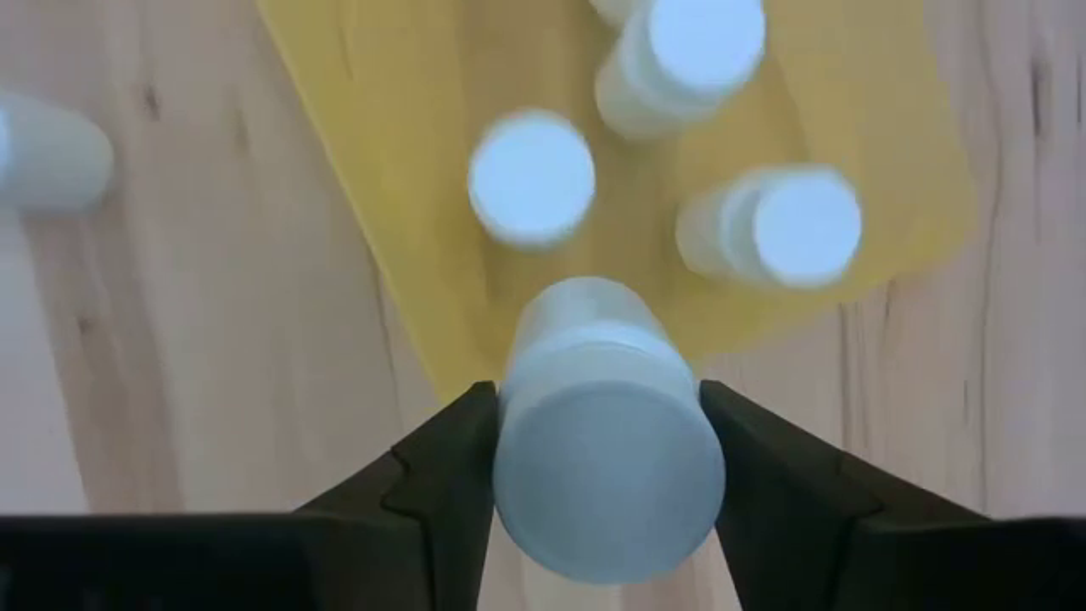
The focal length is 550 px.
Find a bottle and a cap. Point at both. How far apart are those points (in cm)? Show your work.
Bottle: at (608, 459), depth ≈ 8.1 cm
Cap: at (533, 172), depth ≈ 15.9 cm
Difference in the image plane ≈ 6.3 cm
Depth difference = 15.9 - 8.1 = 7.8 cm
Straight-line distance = √(difference in the image plane² + depth difference²) = √(6.3² + 7.8²) = 10.0 cm
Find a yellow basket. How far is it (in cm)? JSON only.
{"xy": [413, 68], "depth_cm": 22.1}
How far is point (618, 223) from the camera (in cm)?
23.5
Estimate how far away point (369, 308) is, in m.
0.230
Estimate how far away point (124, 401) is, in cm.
22.4
